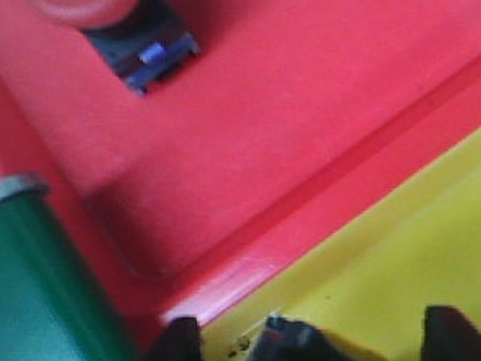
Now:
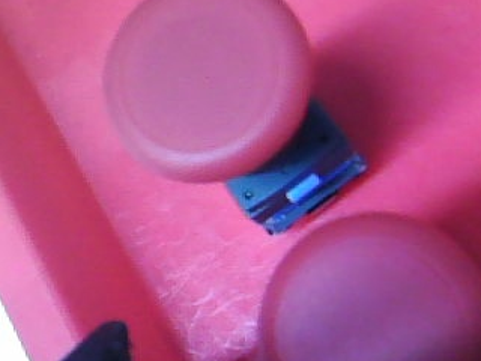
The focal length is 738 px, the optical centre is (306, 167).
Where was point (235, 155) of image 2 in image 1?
[99, 10]
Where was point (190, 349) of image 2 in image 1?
[75, 179]
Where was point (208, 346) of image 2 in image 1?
[89, 176]
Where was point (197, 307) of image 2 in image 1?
[80, 150]
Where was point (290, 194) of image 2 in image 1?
[142, 56]
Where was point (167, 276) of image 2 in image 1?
[57, 130]
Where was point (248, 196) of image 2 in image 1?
[112, 54]
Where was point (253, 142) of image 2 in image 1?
[110, 1]
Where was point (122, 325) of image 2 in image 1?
on the gripper
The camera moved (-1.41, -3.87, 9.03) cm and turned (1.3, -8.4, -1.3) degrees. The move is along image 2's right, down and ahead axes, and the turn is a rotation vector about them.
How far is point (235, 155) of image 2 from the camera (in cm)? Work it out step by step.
Match in image 1: (99, 10)
Lens distortion: small
Corrected for the turn = (99, 10) rotated by (-1.3, 8.4, 1.3) degrees = (216, 28)
Parallax in y = 28 - 155 = -127 px
Pixels from centre = 28 - 167 = -139 px
Depth = (focal length × move down - pixels from centre × move ahead) / parallax = (738 × (-3.87) - (-139) × 9.03) / (-127) = (-2856.06 - (-1255.17)) / (-127) = -1600.89 / (-127) = 12.6 cm
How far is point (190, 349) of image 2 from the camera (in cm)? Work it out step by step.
Match in image 1: (75, 179)
Lens distortion: small
Corrected for the turn = (75, 179) rotated by (-1.3, 8.4, 1.3) degrees = (189, 191)
Parallax in y = 191 - 349 = -158 px
Pixels from centre = 191 - 167 = 24 px
Depth = (focal length × move down - pixels from centre × move ahead) / parallax = (738 × (-3.87) - 24 × 9.03) / (-158) = (-2856.06 - 216.72) / (-158) = -3072.78 / (-158) = 19.4 cm
